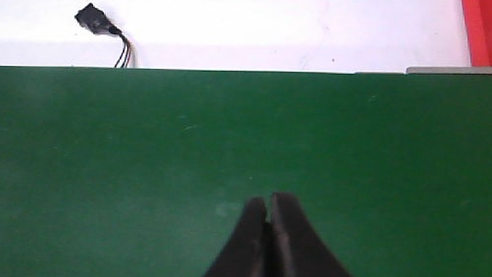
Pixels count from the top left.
1. Could you work out how far sideways the hand must move to line up with the small black connector at (90, 17)? (in inches) A rough figure will do.
6 inches to the left
2. Looking down the gripper's axis, how far ahead of the tips is the small black connector at (90, 17)? (in inches) A rough figure will do.
13 inches
